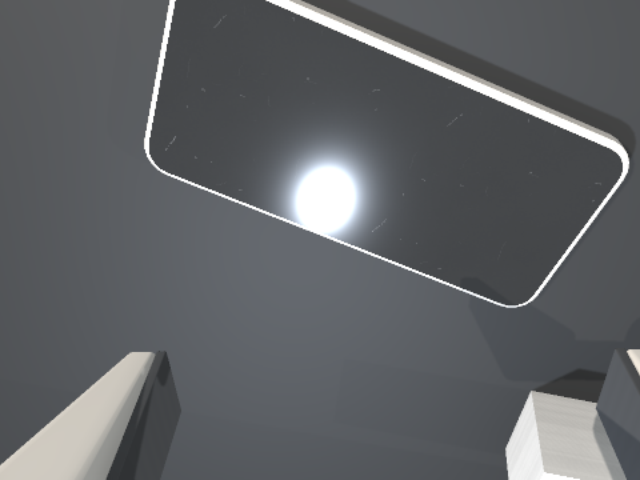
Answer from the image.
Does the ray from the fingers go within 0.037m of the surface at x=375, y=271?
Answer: no
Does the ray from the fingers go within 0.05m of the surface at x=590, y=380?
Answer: no
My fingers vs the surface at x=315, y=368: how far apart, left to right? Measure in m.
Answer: left by 0.02m
